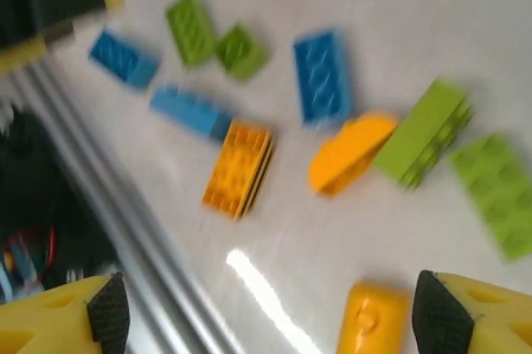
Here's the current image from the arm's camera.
When the wrist drifts left in the image from above the green lego at x=190, y=24, is it going away from or toward the green brick at x=524, y=225?
Answer:
Away from
If they were exactly equal in size, which would fill more of the frame: the green lego at x=190, y=24 or the green brick at x=524, y=225?
Answer:
The green brick
Which of the green brick at x=524, y=225 or the green lego at x=190, y=24 could the wrist camera touch with a shorter straight move?
Answer:
The green brick
Scanning the camera image from right to left, does the green lego at x=190, y=24 show up later than the gripper?
Answer:
Yes
When the green brick at x=524, y=225 is dragged toward the photo's centre, which side of it trails, right or left?
Answer:
Right
Scanning upward from the bottom edge of the image, which of the green brick at x=524, y=225 or the green lego at x=190, y=24 do you hit first?
Answer:
The green brick
